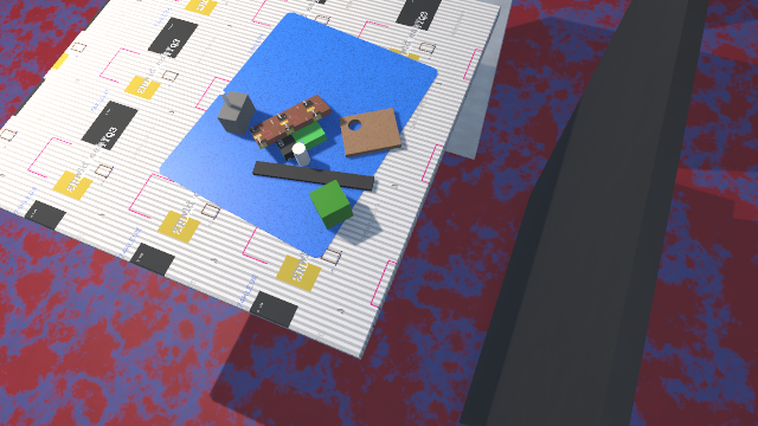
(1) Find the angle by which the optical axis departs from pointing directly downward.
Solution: 24 degrees
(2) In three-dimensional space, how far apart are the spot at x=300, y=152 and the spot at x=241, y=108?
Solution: 6in
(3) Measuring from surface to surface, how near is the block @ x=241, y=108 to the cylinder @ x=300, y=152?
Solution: 5in
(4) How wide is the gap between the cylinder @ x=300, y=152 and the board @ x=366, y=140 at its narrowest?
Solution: 3in
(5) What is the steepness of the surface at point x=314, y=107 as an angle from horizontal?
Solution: 25 degrees
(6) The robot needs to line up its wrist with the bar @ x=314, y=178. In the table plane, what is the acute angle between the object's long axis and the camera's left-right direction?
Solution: 11 degrees
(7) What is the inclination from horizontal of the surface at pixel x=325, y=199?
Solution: 0 degrees
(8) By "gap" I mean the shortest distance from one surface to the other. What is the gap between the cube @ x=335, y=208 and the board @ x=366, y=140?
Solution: 3in
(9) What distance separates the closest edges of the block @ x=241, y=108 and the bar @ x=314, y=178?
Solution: 3in
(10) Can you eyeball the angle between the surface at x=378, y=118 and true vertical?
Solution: 90 degrees
